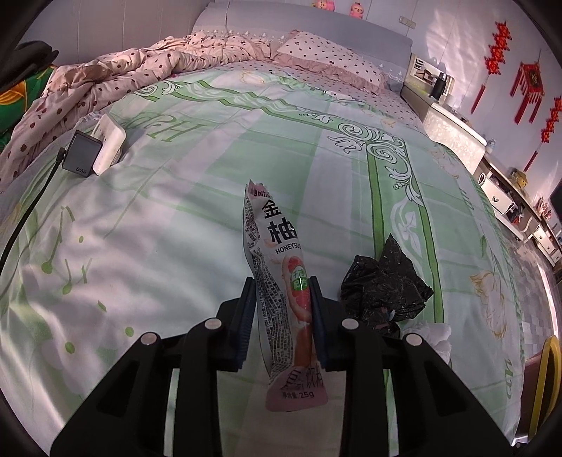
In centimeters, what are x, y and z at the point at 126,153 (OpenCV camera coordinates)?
(-24.1, -11.6, 25.5)

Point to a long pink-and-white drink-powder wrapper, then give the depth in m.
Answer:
(277, 260), 0.116 m

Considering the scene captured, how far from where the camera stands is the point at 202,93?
0.418m

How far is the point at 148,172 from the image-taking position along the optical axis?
0.763ft

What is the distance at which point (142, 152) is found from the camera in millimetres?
258

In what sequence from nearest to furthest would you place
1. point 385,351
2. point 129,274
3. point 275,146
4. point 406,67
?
point 385,351
point 129,274
point 275,146
point 406,67

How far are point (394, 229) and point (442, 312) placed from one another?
0.123 m

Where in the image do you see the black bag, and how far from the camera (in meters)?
(382, 285), 0.146 meters

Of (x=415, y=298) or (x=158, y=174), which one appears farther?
(x=158, y=174)

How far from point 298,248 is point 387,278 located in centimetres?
8.4

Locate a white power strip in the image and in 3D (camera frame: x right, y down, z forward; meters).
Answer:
[112,145], at (-0.255, -0.124, 0.232)

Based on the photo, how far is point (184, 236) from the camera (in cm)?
19.3

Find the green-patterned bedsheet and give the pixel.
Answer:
(175, 218)

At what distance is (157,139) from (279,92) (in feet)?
1.190

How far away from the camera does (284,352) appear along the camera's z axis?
9.6cm

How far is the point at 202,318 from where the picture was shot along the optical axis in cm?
15.2

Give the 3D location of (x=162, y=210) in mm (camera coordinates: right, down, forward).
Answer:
(-127, -19, 203)

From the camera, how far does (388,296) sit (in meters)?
0.142

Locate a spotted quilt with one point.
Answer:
(123, 77)

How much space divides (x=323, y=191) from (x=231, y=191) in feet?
0.373

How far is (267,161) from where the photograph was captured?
0.948 feet

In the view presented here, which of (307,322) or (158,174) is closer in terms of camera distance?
(307,322)
